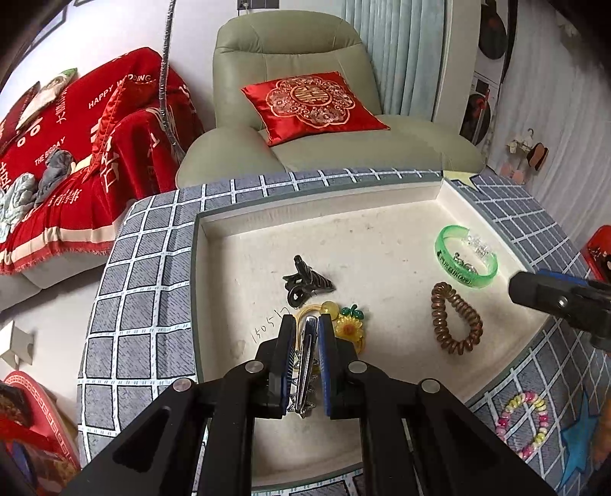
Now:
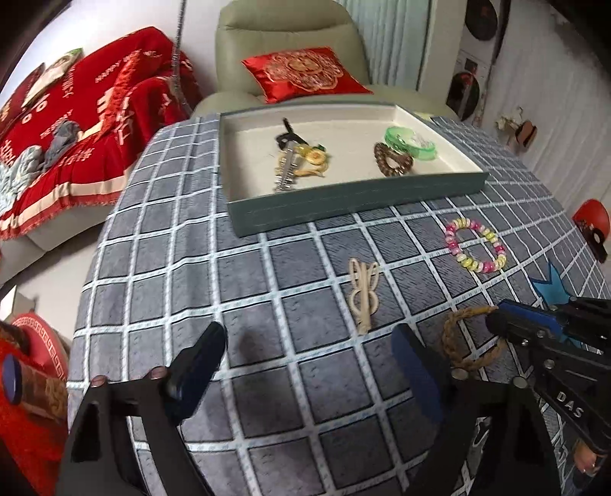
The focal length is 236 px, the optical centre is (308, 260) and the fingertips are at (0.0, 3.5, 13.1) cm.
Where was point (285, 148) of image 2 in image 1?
[300, 305]
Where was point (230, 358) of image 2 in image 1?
out of view
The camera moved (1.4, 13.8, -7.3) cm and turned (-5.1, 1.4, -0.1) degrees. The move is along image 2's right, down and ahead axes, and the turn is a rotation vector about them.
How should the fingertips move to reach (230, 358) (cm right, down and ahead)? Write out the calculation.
Same point in image 1: out of view, so can't triangulate
Estimated depth ≈ 12.2 cm
Right of the camera ≈ -4.4 cm
Down from the camera ≈ 5.6 cm
Offset = (right, down, depth) − fingertips = (-4.4, 5.6, 12.2) − (0.0, 3.5, 13.1) = (-4.4, 2.1, -0.9) cm
Between the fingers? no
